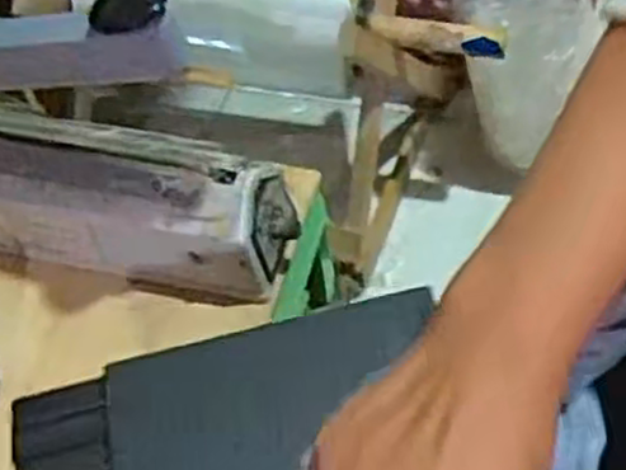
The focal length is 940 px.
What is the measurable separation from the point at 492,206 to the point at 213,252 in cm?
56.8

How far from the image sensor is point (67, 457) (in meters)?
0.428

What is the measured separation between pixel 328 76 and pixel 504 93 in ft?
0.617

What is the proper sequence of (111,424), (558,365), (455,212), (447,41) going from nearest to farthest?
(558,365) → (111,424) → (447,41) → (455,212)

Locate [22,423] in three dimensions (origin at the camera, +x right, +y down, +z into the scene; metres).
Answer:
(-0.131, 0.085, 0.442)

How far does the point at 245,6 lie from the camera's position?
3.010 ft

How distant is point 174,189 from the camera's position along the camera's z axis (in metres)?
0.604

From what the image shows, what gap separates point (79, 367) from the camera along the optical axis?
2.063 feet

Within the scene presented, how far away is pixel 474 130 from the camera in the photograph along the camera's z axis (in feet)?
3.748

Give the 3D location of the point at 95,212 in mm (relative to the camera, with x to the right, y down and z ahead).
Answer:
(-139, -15, 620)

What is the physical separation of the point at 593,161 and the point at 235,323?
354mm

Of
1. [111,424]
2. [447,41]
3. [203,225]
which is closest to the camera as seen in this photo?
[111,424]

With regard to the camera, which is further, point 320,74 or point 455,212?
point 455,212

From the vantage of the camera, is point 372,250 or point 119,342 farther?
point 372,250

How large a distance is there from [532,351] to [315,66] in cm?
64.3

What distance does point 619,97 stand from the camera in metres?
0.327

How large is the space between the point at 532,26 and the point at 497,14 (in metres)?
0.047

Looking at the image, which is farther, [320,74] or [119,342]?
[320,74]

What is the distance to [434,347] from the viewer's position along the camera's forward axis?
0.332 m

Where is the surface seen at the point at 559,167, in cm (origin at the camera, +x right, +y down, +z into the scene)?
(8.9, -2.5, 33.5)

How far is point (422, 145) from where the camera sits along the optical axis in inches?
43.75

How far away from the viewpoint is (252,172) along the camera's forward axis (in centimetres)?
60.7

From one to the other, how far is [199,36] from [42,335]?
0.389 metres
